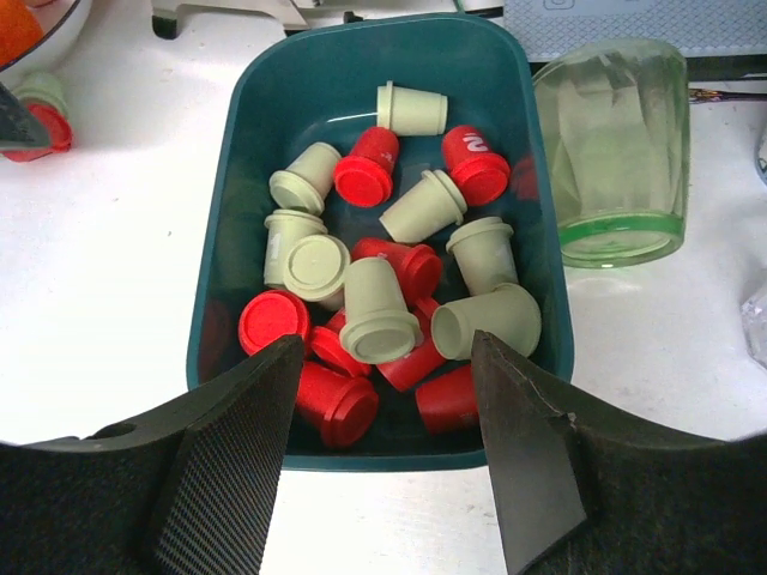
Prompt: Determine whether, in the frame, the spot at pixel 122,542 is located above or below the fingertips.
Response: Below.

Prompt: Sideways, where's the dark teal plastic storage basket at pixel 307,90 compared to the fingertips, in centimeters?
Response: Left: 4.6 centimeters.

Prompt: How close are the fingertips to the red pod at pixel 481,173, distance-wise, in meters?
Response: 0.149 meters.

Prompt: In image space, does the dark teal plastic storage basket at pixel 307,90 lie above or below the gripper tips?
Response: Above.

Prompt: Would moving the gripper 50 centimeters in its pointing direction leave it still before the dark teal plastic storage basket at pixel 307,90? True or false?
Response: False.

